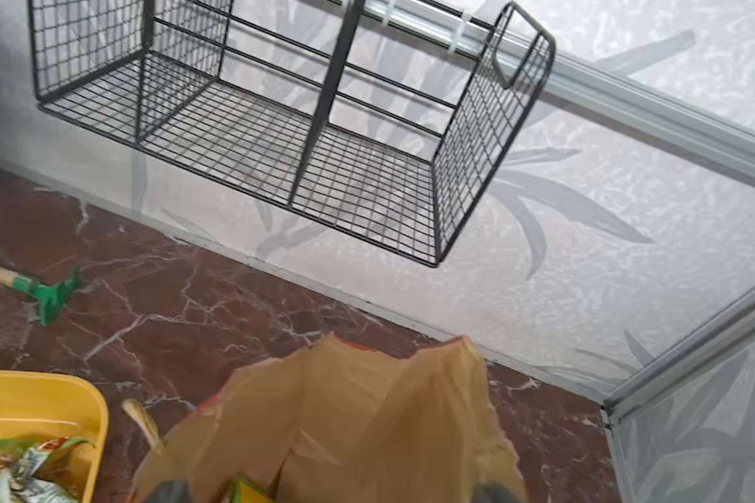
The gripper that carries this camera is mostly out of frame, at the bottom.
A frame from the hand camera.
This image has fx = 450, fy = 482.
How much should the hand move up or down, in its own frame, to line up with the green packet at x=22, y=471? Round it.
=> It's 0.23 meters down.
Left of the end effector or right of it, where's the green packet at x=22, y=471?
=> Left, I think.
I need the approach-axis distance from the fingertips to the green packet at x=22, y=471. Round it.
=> Roughly 0.19 meters.
